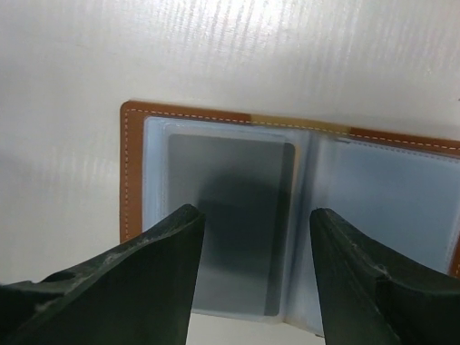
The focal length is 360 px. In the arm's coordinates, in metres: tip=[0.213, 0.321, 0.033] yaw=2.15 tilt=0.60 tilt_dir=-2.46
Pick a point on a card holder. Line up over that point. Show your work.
Card holder: pixel (257, 173)
Going straight down, the gripper lands at: (257, 207)
Offset right in the image ≈ 0.000 m
Offset up in the image ≈ 0.014 m
Image right, in the arm's axes = (cos(yaw), sin(yaw)) = (cos(2.15), sin(2.15)) = (-0.547, 0.837)
Image up, in the arm's axes = (-sin(yaw), cos(yaw)) = (-0.837, -0.547)
Move = offset right · image right + offset up · image up = 0.000 · (-0.547, 0.837) + 0.014 · (-0.837, -0.547) = (-0.012, -0.008) m
Goal = tip + move = (0.213, 0.321) + (-0.012, -0.008) = (0.201, 0.313) m
Distance to move = √((-0.012)² + (-0.008)²) = 0.014 m
Lined up already (within 0.02 m)? 0.014 < 0.02, so yes
